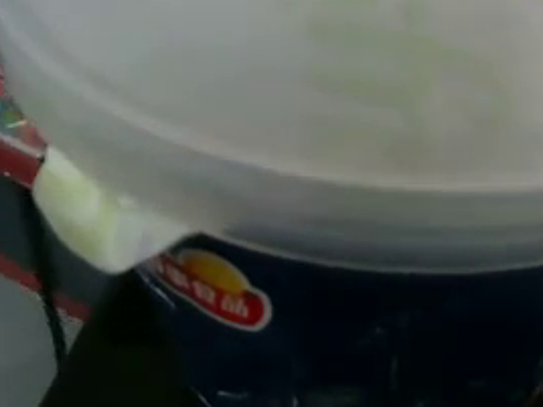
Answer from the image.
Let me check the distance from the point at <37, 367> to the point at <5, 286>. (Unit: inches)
About 6.9 in, straight-line.

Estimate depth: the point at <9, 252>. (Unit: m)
1.215 m or so.

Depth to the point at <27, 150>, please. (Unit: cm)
About 83.1 cm.

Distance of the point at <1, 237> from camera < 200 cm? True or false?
True.

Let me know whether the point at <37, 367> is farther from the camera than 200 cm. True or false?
False.

